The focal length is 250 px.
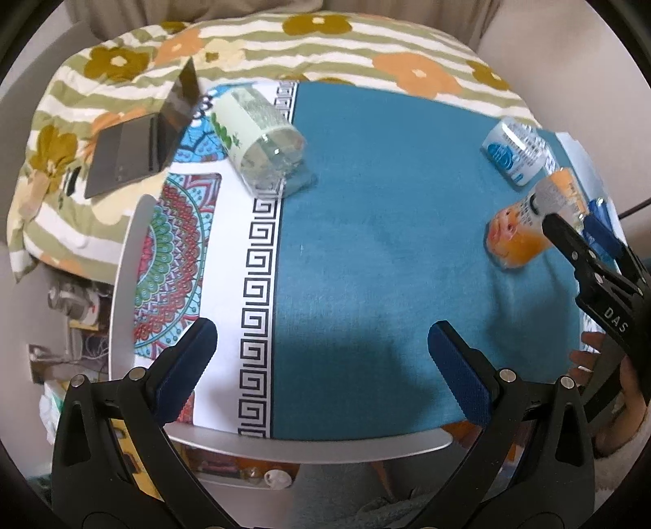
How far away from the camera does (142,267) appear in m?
0.18

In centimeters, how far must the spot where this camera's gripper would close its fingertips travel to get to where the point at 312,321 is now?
6.4

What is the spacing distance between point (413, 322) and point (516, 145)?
24.1 centimetres

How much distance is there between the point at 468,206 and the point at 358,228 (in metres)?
0.13

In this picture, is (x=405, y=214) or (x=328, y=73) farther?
(x=328, y=73)

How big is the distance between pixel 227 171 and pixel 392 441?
28.7 cm

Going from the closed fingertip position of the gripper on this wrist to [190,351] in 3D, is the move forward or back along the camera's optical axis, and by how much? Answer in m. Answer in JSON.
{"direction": "back", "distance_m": 0.050}

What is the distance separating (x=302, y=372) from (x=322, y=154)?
0.20 meters

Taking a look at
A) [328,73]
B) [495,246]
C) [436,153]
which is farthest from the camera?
[328,73]

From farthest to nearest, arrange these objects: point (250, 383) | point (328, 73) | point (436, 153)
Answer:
1. point (328, 73)
2. point (436, 153)
3. point (250, 383)

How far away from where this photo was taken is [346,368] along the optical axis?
0.18 metres

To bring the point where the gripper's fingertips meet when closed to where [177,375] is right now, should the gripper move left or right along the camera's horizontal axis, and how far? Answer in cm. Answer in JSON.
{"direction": "left", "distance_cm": 5.1}

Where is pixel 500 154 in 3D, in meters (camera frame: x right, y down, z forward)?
(0.218, -0.119, 0.235)

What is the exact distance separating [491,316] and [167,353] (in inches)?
9.95

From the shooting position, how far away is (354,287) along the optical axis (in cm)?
20.2

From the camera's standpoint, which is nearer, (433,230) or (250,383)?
(250,383)

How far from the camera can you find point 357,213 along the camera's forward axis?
22.4 cm

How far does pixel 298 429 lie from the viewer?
15.8 centimetres

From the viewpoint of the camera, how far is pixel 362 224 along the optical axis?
0.22 metres

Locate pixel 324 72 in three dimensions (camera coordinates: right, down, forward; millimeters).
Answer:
(5, -504, 577)

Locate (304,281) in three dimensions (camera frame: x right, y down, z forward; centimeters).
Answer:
(-1.5, 2.5, 20.1)

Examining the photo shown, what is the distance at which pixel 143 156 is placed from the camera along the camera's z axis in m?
0.46

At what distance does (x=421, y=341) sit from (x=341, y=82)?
0.65 meters

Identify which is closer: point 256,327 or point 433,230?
point 256,327

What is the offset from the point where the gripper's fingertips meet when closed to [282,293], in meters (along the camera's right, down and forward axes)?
(-0.032, -0.001, 0.067)

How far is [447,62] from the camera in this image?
656 mm

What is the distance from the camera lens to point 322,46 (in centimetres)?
62.0
